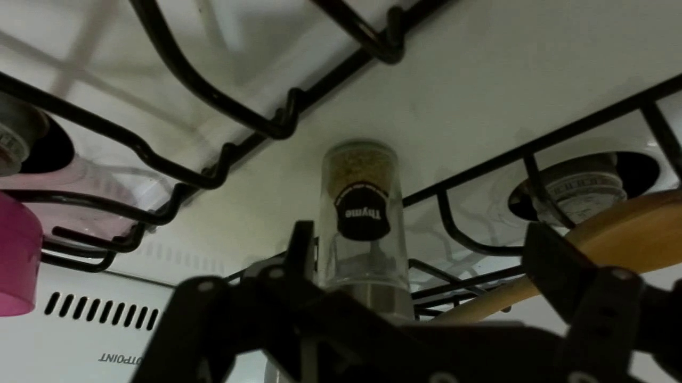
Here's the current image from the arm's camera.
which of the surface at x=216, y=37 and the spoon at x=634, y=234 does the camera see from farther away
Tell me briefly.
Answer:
The spoon at x=634, y=234 is further away.
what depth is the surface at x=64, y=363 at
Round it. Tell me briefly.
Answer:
It's roughly 34 cm from the lens.
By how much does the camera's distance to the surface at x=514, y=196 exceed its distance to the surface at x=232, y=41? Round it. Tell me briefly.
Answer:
The surface at x=514, y=196 sits 12 cm further back.
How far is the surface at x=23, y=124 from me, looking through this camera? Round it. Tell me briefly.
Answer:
Estimated at 22 cm.
